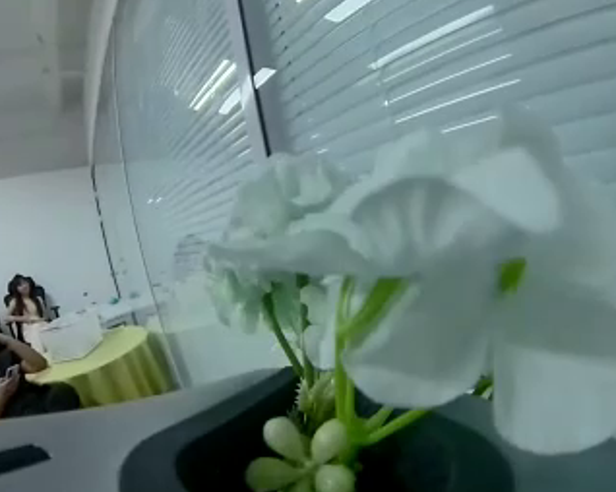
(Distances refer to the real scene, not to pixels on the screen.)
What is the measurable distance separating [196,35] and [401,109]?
470mm

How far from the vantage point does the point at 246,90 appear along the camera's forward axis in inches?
14.02

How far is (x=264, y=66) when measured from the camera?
1.156ft

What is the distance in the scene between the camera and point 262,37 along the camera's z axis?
0.34 m

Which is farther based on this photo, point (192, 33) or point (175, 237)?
point (175, 237)

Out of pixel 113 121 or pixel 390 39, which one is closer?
pixel 390 39

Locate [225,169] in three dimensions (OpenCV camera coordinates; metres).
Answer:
(-0.139, -0.127, 0.473)

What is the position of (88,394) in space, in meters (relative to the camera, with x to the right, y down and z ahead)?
(-1.104, 0.752, 1.210)

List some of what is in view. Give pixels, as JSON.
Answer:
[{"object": "blooms", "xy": [407, 248]}]

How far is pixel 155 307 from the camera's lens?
4.178ft

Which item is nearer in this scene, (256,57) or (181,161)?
(256,57)

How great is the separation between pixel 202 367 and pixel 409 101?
3.278 ft

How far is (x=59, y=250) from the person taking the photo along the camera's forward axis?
3.16 metres

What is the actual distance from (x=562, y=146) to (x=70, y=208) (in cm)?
458.9

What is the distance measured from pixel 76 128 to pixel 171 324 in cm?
393.0

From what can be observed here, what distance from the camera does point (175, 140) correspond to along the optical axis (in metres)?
0.63

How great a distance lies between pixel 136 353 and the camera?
4.925 ft

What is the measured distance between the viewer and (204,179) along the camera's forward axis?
550 mm
